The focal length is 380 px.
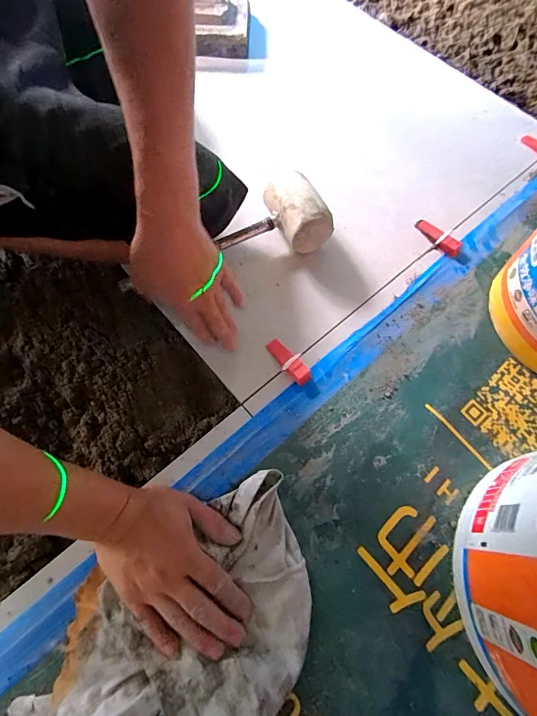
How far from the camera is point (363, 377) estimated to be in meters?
0.47

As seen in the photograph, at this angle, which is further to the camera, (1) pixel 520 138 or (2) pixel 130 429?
(1) pixel 520 138

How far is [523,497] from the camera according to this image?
0.32 meters

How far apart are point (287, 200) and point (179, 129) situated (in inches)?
8.19

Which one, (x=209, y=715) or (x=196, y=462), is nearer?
(x=209, y=715)

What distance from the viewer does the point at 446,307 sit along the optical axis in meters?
0.52

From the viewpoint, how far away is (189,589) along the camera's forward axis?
1.130 feet

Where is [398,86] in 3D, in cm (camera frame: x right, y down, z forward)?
(25.7, -53.5, 74.1)

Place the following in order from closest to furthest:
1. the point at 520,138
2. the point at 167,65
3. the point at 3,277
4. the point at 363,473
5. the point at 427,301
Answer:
the point at 167,65 → the point at 363,473 → the point at 427,301 → the point at 3,277 → the point at 520,138

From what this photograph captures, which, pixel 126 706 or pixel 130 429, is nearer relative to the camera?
pixel 126 706

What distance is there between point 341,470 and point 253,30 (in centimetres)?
81.9

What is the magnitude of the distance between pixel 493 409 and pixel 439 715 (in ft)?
1.01

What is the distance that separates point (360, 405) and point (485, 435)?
14.8 centimetres

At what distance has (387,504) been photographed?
1.340ft

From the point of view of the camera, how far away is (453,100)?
0.70 m

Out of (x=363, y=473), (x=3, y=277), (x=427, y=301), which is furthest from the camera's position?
(x=3, y=277)

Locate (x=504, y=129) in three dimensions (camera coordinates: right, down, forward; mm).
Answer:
(420, -407, 670)

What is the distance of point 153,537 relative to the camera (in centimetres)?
34.9

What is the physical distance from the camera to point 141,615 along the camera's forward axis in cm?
34.7

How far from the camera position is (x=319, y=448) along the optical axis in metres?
0.43

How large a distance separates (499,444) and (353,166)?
51.4 cm

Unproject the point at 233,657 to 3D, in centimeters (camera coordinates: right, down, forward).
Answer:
(-3.2, 27.4, 34.4)

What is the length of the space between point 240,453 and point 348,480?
12.4 cm
